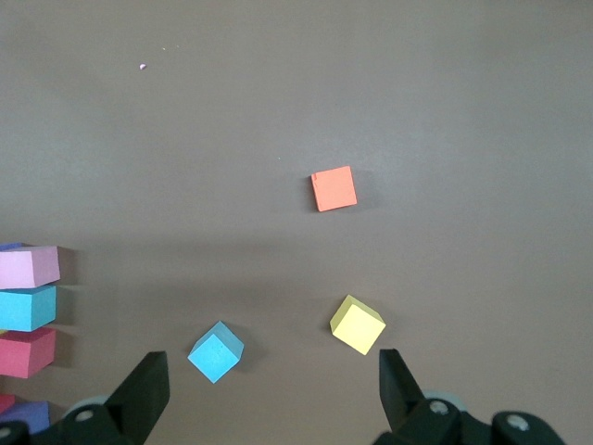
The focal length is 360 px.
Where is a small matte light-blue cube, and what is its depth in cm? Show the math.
Position in the image: (217, 351)
Endpoints: (199, 370), (234, 334)
Size in pixels = sqrt((234 - 199)**2 + (370 - 334)**2) = 50 px
Actual size ~ 7.9 cm
Distance = focal length * actual size / size in pixels = 360 * 7.9 / 50 = 56.9 cm
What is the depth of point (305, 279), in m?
0.620
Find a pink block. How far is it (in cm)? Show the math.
Position in the image: (25, 351)
Endpoints: (27, 333), (27, 376)
Size in pixels = 376 - 333 = 43 px
Actual size ~ 6.8 cm
Distance = focal length * actual size / size in pixels = 360 * 6.8 / 43 = 56.9 cm
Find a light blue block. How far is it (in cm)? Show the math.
Position in the image: (28, 310)
Endpoints: (28, 289), (28, 331)
Size in pixels = 331 - 289 = 42 px
Actual size ~ 6.6 cm
Distance = focal length * actual size / size in pixels = 360 * 6.6 / 42 = 56.6 cm
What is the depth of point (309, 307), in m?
0.624
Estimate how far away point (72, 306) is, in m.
0.626
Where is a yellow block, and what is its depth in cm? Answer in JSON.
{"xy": [357, 324], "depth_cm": 56.4}
